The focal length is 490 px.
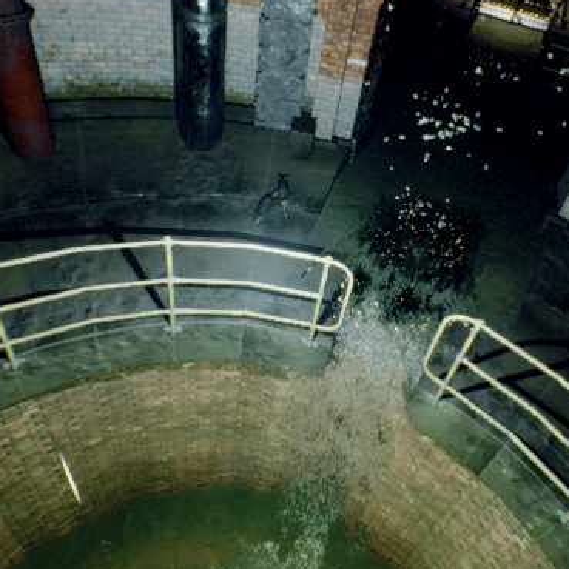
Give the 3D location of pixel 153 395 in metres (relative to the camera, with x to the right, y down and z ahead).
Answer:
(-1.65, 1.36, 6.90)

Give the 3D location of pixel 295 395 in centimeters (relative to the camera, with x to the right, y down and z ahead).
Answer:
(18, 140, 686)

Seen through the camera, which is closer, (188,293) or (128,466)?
(188,293)

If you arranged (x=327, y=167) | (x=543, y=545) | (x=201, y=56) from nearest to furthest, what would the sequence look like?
(x=543, y=545) → (x=201, y=56) → (x=327, y=167)

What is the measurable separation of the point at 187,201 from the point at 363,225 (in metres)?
2.41

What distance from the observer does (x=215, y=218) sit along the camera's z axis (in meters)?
6.48

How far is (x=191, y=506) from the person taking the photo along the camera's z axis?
9962 mm

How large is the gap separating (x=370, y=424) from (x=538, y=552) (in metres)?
2.23

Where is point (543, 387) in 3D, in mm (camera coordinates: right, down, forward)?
(2777, 1073, 5253)

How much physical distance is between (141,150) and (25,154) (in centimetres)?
138

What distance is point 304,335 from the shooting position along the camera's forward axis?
5.46 m

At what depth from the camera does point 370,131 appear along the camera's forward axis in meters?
7.95

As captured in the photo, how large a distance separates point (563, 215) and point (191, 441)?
6404 millimetres

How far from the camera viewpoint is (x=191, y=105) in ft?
21.3

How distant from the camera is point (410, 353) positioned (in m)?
5.88

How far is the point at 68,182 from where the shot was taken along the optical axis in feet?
21.2

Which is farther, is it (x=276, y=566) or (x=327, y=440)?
(x=276, y=566)

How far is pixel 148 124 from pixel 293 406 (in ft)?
14.6

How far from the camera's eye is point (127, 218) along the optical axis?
6325mm

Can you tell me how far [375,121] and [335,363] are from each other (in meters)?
4.26

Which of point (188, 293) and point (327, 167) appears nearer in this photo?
point (188, 293)

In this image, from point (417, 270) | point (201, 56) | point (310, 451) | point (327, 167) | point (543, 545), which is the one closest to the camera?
point (543, 545)

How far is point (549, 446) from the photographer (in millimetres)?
4839
